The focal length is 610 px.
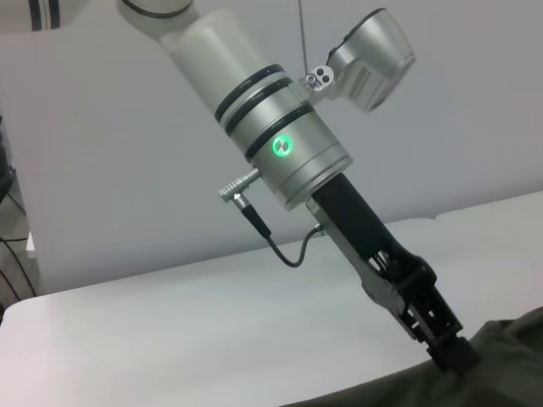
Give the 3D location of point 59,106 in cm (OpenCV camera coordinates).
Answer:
(-26.9, -12.3, 78.1)

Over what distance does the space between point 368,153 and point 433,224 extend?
0.139 metres

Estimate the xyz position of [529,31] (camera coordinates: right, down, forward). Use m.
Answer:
(0.375, -0.252, 0.921)

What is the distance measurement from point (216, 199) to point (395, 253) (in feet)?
1.473

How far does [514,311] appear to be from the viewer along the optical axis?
2.002ft

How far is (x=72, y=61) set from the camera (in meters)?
0.768

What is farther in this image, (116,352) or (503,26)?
(503,26)

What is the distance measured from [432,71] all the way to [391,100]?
2.82 inches

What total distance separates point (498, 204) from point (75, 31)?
651 millimetres

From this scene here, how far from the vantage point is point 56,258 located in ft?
2.744

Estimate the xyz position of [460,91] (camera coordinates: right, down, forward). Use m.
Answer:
(0.277, -0.165, 0.917)

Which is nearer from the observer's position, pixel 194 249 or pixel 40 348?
pixel 40 348

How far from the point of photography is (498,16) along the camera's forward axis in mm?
901

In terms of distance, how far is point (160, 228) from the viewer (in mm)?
859

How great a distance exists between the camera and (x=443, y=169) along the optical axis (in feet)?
3.110

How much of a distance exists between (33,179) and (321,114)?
0.398 metres

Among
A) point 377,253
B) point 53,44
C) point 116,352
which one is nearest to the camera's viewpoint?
point 377,253

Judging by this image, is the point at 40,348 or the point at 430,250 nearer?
the point at 40,348

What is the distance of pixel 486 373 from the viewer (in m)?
0.494

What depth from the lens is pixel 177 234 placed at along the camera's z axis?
2.846ft

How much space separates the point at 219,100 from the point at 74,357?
328mm

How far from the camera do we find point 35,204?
2.657 ft

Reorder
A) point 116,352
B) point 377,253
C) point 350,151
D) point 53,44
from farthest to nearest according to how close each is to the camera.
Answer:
point 350,151 > point 53,44 > point 116,352 > point 377,253
